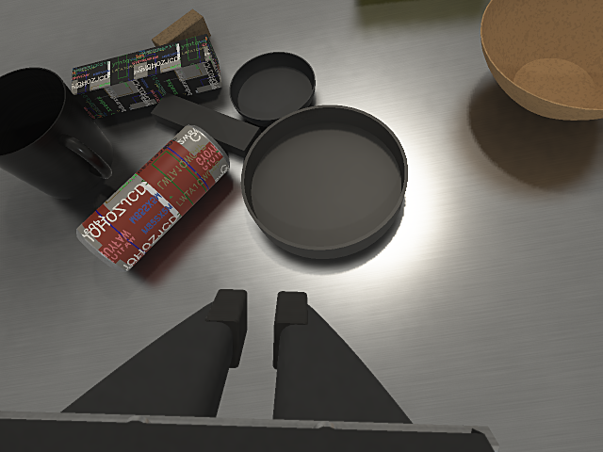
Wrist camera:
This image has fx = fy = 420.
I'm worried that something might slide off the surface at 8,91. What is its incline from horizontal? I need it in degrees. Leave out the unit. 85
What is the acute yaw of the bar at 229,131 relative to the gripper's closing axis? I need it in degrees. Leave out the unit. 27
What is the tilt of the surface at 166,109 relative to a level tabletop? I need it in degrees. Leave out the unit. 0
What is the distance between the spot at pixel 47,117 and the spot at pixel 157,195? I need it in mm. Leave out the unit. 178
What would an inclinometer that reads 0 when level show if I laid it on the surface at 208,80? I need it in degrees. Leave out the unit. 90
